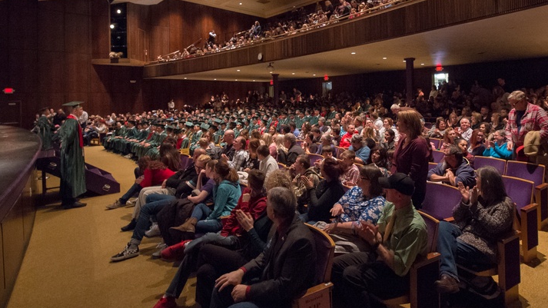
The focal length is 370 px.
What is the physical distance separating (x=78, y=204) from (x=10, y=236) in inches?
107

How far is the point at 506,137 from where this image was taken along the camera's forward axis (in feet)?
15.2

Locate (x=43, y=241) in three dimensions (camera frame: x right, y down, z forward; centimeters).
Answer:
(-266, 101, 463)

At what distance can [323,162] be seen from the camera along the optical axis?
3164mm

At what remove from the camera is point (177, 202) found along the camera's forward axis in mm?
3767

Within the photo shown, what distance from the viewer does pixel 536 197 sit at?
358 centimetres

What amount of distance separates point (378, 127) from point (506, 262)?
5254 mm

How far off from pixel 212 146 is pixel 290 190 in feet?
13.1

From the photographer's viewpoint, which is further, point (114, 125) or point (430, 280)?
point (114, 125)

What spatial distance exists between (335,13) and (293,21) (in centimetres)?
675

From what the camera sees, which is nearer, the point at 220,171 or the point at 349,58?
the point at 220,171

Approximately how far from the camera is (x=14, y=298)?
332 cm

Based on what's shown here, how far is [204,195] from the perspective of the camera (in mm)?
3714

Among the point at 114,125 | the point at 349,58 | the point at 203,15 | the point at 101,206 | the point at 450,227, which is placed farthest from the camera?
the point at 203,15

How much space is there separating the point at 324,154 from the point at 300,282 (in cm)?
253

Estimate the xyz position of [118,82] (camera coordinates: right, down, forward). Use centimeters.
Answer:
(-786, -368, 1957)

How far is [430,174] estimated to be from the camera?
160 inches

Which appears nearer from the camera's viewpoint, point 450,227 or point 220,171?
point 450,227

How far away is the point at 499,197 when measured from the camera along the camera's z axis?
2.56m

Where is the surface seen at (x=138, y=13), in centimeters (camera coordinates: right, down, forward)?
(-699, -736, 1969)

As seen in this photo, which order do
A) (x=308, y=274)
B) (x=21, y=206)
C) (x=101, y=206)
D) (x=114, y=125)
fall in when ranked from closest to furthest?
(x=308, y=274) < (x=21, y=206) < (x=101, y=206) < (x=114, y=125)

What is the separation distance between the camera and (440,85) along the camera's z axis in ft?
45.1

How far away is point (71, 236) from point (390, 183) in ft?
13.5
